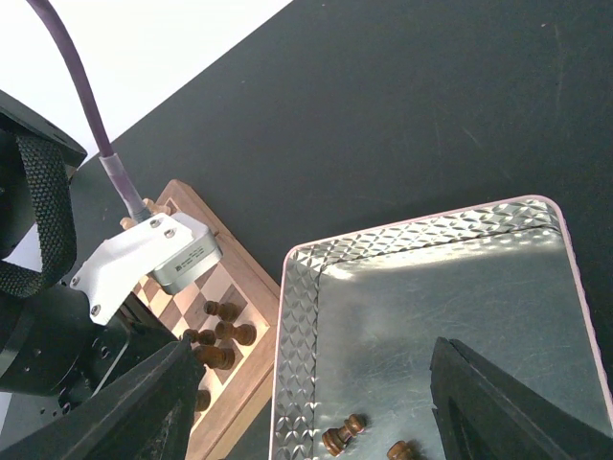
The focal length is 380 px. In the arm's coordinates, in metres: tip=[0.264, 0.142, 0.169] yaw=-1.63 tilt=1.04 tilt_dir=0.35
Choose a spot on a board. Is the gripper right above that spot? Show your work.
Board: pixel (241, 390)
Going straight down, the gripper lands at: (473, 392)
Offset right in the image ≈ -0.162 m
Offset up in the image ≈ 0.004 m
Image right, in the arm's axes = (cos(yaw), sin(yaw)) = (cos(-1.63), sin(-1.63)) = (-0.059, -0.998)
Image up, in the arm's axes = (-sin(yaw), cos(yaw)) = (0.998, -0.059)
Move = offset right * image right + offset up * image up = -0.162 * (-0.059, -0.998) + 0.004 * (0.998, -0.059) = (0.014, 0.161) m
Target = tip + move = (0.264, 0.142) + (0.014, 0.161) = (0.278, 0.303) m
Length of the move = sqrt(0.014^2 + 0.161^2) = 0.162 m
Lined up (within 0.02 m)? 0.162 >= 0.02, so no
